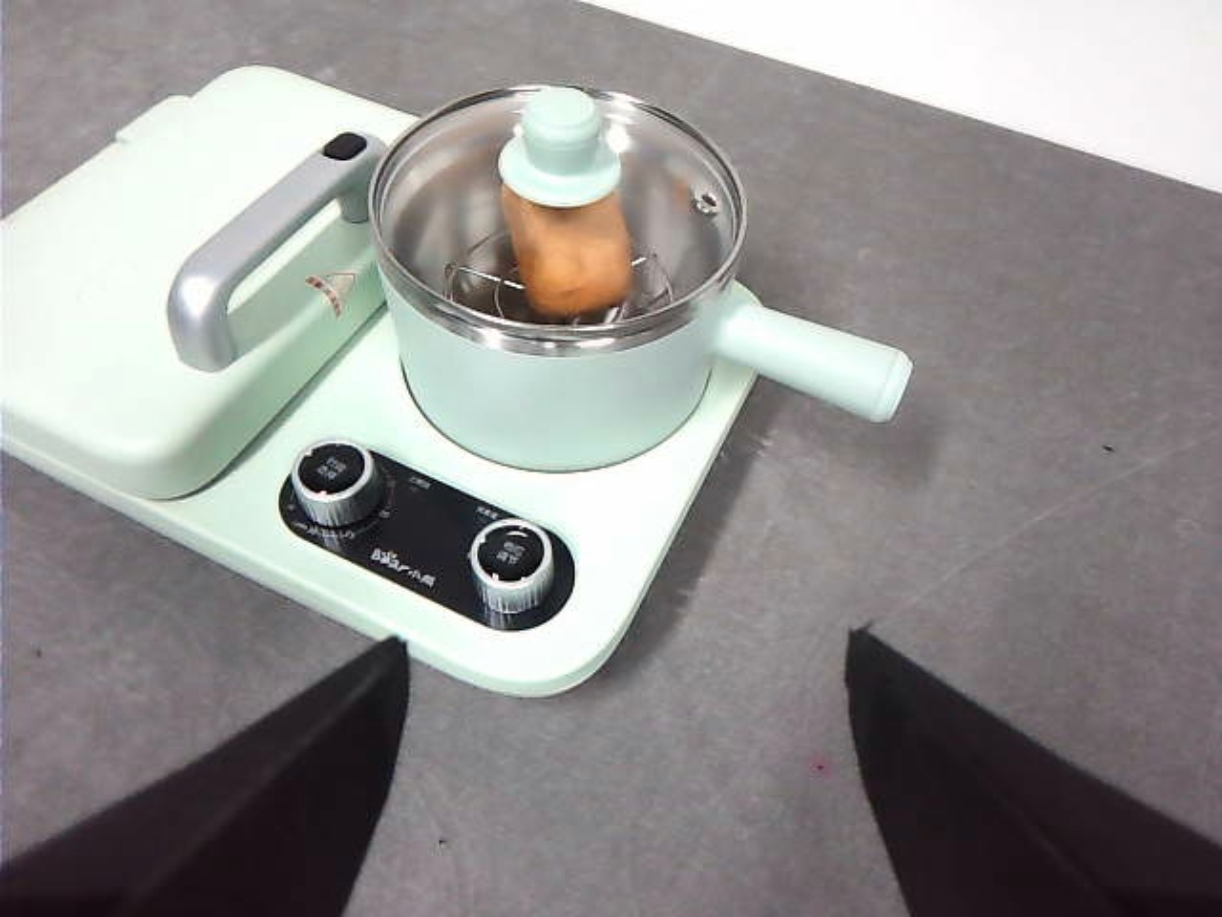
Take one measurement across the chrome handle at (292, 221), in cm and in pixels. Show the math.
True span ≈ 13.3 cm
Edges: (176, 344), (373, 136)
Span in the image = √((373 - 176)² + (344 - 136)²) = 286 px
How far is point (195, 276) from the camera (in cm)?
34.7
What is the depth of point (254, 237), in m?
0.362
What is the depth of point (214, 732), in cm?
36.6
